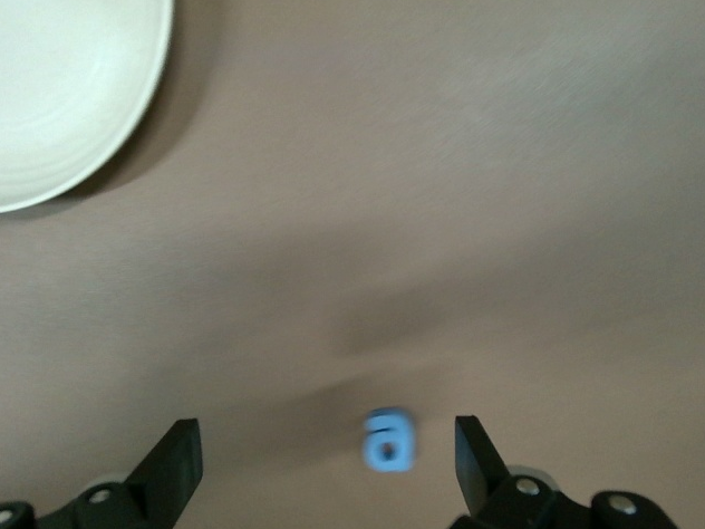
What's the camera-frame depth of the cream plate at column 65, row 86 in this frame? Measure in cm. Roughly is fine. 20
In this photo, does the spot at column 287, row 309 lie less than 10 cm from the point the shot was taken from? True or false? false
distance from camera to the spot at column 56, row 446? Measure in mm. 242
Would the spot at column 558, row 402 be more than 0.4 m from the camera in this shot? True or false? false
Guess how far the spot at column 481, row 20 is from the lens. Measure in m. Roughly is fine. 0.20
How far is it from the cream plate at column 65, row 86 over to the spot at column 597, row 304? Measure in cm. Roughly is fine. 28
